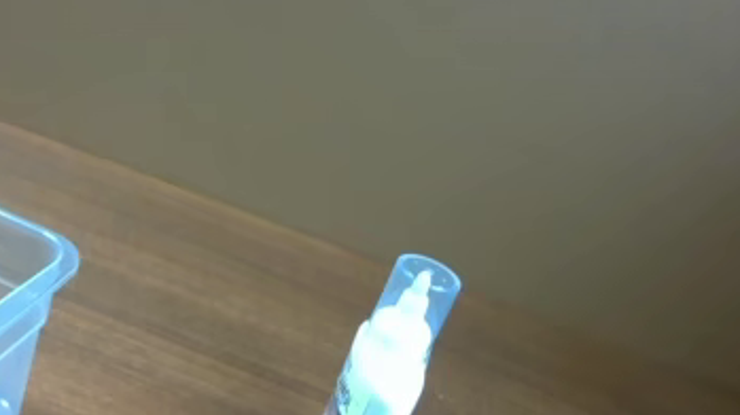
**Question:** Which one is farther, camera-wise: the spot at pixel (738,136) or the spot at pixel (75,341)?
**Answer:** the spot at pixel (738,136)

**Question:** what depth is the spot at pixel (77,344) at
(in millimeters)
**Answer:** 379 mm

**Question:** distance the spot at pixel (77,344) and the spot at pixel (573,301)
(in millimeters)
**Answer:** 440 mm

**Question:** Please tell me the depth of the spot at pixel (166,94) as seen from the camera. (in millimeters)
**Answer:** 592 mm

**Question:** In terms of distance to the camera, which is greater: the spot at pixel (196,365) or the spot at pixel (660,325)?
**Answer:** the spot at pixel (660,325)

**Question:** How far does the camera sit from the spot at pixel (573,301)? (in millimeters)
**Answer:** 646 mm

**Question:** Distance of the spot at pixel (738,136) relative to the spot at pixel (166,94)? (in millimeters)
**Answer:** 466 mm

